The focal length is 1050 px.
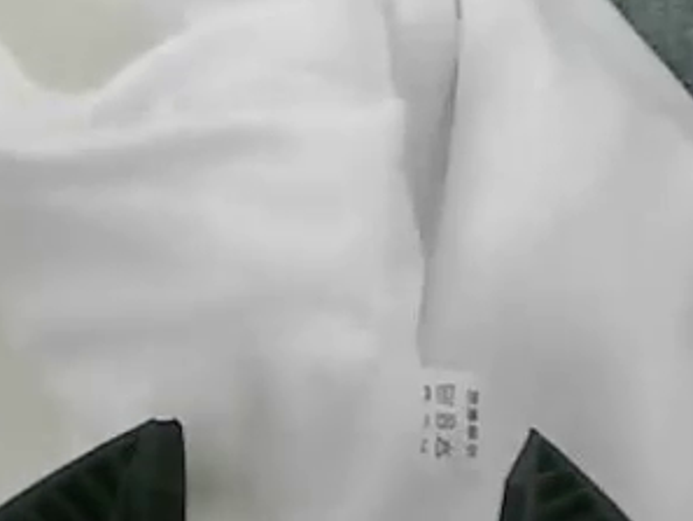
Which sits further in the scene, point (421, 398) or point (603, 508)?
point (421, 398)

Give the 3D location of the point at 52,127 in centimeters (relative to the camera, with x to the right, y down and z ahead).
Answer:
(-3.5, -1.6, 12.4)

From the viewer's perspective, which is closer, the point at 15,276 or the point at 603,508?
the point at 603,508

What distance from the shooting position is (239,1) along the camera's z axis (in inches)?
4.89

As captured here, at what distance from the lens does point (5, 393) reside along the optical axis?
0.142 meters

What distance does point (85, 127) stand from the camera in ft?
0.406

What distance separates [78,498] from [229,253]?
3.4 cm

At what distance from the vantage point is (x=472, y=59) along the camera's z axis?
5.08 inches

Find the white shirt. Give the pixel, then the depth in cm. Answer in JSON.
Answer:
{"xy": [68, 190], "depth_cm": 12.6}

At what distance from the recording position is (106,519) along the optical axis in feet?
0.347

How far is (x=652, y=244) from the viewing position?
0.454ft

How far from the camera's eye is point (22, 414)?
0.466 ft

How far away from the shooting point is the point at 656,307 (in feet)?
0.462

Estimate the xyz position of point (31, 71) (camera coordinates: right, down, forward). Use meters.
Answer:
(-0.038, -0.023, 0.126)

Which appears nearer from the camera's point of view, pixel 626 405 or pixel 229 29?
pixel 229 29

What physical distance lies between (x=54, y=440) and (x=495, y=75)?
76 millimetres

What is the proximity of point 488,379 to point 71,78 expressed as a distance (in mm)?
65
